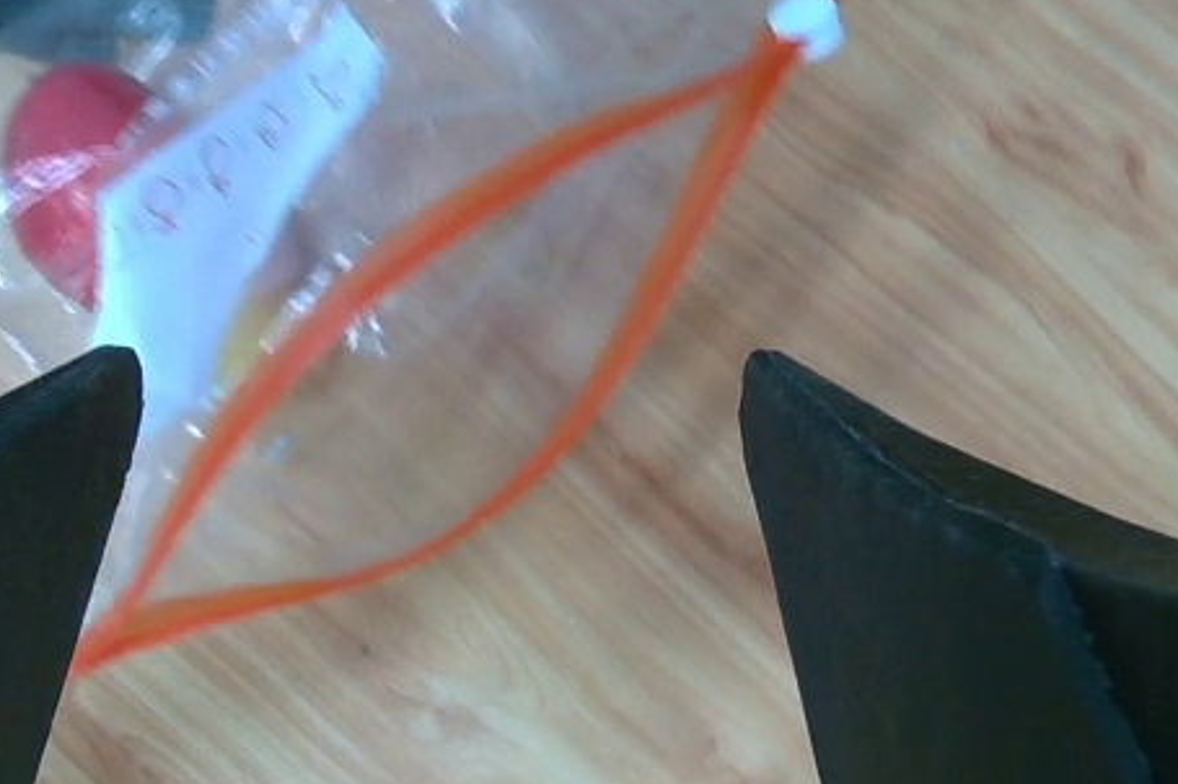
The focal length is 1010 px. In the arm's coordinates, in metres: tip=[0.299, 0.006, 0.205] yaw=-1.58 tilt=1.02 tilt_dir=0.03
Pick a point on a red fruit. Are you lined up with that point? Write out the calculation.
Red fruit: at (68, 122)
Spot straight below the gripper: (486, 391)
Gap right in the image ~ -0.126 m
Gap up in the image ~ 0.080 m
Image right, in the arm's axes = (cos(yaw), sin(yaw)) = (cos(-1.58), sin(-1.58)) = (-0.009, -1.000)
Image up, in the arm's axes = (-sin(yaw), cos(yaw)) = (1.000, -0.009)
Move = gap right * image right + gap up * image up = -0.126 * (-0.009, -1.000) + 0.080 * (1.000, -0.009) = (0.081, 0.125) m
Goal = tip + move = (0.299, 0.006) + (0.081, 0.125) = (0.380, 0.131) m
Length of the move = sqrt(0.081**2 + 0.125**2) = 0.149 m
Lined up (within 0.02 m)? 0.149 >= 0.02, so no
